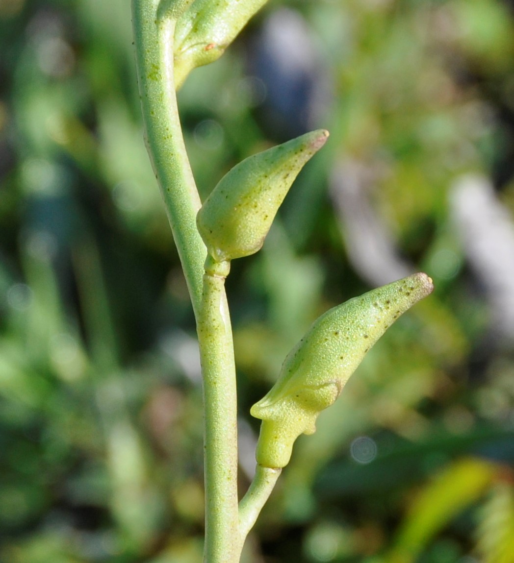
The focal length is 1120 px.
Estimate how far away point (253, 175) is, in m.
0.084
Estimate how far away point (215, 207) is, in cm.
8.5
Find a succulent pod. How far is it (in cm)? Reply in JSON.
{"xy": [328, 364], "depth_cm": 9.0}
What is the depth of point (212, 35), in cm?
9.8
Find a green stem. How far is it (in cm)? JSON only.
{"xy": [256, 498], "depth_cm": 9.1}
